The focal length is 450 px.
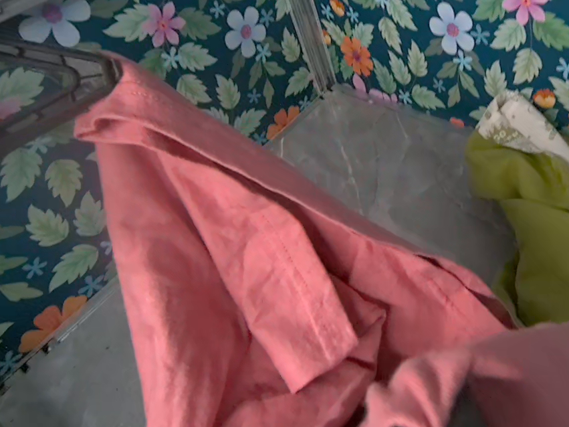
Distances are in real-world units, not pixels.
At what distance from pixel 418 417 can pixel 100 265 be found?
34.55 inches

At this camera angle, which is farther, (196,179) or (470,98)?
(470,98)

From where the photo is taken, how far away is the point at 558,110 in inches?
24.61

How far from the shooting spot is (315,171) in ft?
2.804

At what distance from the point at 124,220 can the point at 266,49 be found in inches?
30.37

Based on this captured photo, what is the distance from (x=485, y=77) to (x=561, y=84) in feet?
0.450

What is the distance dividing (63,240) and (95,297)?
108mm

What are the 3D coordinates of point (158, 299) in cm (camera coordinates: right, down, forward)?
(-4.9, 3.3, 22.6)

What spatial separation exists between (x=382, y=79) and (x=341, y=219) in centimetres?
78.0

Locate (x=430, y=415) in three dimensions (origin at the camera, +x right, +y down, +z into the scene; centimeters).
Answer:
(2.6, 3.4, 8.1)

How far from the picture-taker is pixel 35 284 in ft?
2.785

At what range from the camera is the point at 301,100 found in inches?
41.77

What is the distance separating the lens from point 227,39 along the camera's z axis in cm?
88.2

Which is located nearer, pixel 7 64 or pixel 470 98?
pixel 7 64

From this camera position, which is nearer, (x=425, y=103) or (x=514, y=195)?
(x=514, y=195)

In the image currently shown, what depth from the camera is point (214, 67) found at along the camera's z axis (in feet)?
2.918

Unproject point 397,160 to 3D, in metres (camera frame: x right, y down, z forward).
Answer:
(0.204, -0.088, 0.793)

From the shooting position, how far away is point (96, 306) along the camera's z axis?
2.737 ft

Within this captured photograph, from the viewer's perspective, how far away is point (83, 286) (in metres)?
0.898

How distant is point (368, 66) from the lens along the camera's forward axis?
912 millimetres

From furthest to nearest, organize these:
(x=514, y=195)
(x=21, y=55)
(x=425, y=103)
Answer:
1. (x=425, y=103)
2. (x=514, y=195)
3. (x=21, y=55)

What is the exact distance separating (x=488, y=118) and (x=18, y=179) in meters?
0.679

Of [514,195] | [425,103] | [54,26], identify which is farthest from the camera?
[425,103]
